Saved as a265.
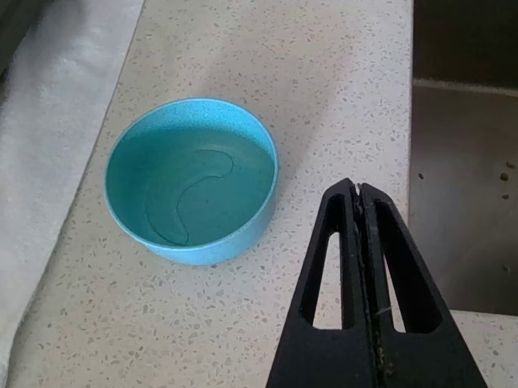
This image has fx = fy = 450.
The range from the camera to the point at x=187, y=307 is 0.313 m.
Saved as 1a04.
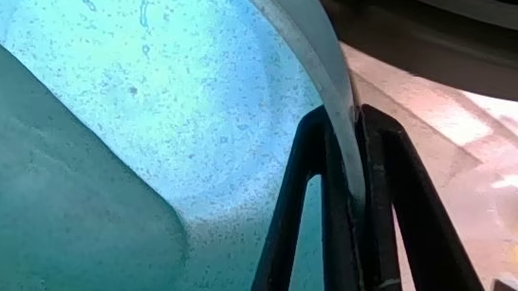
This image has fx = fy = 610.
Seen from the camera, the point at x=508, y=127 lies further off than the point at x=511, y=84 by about 0.346 m.
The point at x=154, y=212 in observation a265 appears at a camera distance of 0.337 m.
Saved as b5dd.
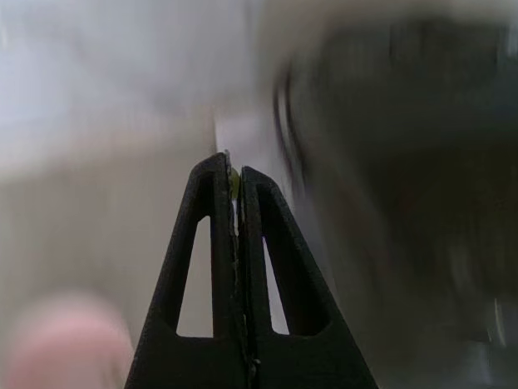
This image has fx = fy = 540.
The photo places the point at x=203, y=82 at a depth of 0.728 m.
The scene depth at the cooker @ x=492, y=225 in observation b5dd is 0.378 m.
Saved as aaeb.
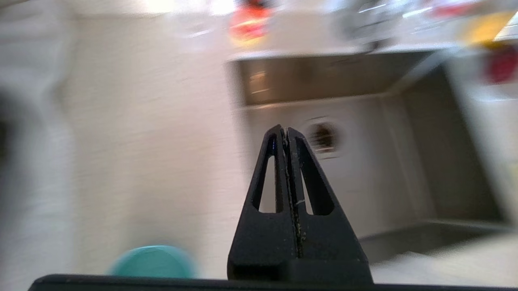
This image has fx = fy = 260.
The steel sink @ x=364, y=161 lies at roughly 0.481 m from the camera.
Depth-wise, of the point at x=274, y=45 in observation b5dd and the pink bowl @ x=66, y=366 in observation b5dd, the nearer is the pink bowl @ x=66, y=366 in observation b5dd.
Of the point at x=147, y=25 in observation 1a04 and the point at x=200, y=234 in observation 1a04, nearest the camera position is the point at x=147, y=25 in observation 1a04.
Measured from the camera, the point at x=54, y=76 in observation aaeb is 0.398 m away.
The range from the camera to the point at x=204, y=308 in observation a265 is 0.311 m.
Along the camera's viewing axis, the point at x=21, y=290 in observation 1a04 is 0.157 m out.
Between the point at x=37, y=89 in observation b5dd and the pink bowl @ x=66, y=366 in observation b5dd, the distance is 0.346 m.
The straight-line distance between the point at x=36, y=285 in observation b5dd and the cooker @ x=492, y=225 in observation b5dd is 0.457 m.
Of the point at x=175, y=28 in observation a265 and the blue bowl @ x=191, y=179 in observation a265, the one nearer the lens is the blue bowl @ x=191, y=179 in observation a265.
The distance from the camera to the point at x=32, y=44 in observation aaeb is 0.384 m.
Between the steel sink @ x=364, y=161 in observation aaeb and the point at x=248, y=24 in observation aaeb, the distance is 0.319 m.
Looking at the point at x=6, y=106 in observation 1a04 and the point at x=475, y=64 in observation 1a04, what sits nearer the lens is the point at x=6, y=106 in observation 1a04.
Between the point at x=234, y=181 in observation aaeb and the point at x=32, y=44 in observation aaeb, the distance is 0.363 m.
